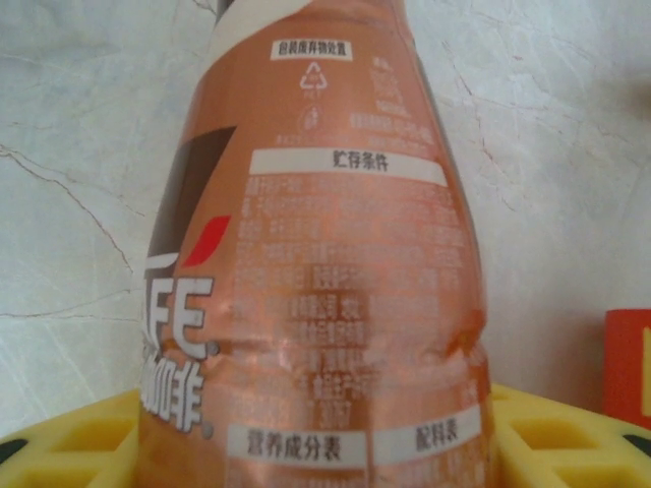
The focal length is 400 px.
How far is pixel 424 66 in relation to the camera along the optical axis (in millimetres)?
107

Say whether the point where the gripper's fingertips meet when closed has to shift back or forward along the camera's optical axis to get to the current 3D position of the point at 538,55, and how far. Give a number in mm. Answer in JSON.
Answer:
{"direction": "forward", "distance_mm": 17}

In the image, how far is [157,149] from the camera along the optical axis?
3.89 inches

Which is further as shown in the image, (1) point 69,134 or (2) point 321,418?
(1) point 69,134

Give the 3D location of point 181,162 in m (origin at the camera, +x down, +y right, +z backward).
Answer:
(-0.014, -0.023, -0.068)

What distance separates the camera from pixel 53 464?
0.055 m

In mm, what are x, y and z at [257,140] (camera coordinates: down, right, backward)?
(-16, -9, -60)

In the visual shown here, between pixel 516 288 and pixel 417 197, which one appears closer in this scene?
pixel 417 197

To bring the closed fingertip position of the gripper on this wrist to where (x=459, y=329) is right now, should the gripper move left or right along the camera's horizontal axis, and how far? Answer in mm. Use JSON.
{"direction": "right", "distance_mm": 20}

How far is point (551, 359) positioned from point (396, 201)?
0.076m

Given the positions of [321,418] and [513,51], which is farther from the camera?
[513,51]

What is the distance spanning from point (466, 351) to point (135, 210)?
0.080 meters

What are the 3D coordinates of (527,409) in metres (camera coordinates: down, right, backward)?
(0.030, 0.038, -0.073)

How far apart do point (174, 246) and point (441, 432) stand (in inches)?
1.86

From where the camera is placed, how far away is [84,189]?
3.80 inches

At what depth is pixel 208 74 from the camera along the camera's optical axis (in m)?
0.072

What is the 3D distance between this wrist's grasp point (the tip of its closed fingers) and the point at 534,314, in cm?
5.9

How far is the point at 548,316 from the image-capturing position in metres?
0.104

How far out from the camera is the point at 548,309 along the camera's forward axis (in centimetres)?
10.5

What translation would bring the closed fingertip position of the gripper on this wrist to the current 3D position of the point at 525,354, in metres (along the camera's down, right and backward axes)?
(-0.007, 0.053, -0.010)

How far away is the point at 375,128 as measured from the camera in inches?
2.45

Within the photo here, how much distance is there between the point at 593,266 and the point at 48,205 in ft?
0.461

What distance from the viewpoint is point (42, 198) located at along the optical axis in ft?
0.313

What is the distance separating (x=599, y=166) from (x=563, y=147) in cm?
1.2

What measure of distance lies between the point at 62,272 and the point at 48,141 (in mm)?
32
